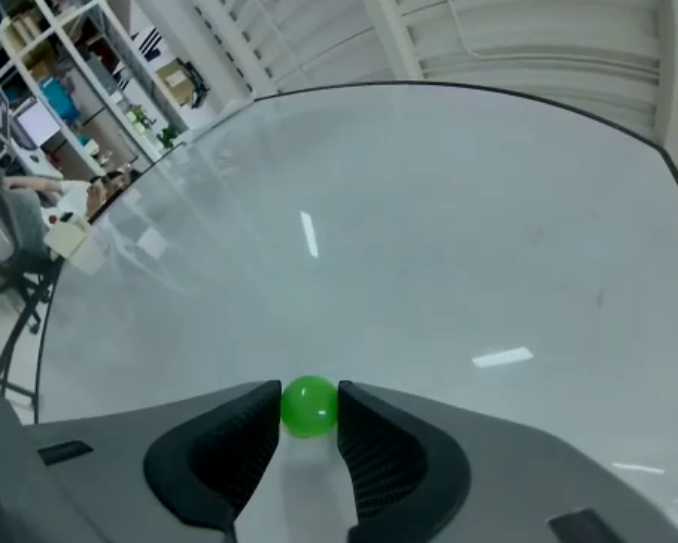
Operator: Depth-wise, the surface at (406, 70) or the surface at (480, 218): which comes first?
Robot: The surface at (480, 218), it seems.
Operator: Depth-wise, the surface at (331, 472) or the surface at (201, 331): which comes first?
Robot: The surface at (331, 472), it seems.
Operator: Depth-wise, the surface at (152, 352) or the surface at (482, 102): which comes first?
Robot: The surface at (152, 352), it seems.
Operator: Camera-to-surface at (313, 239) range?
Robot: Its depth is about 19.9 centimetres.
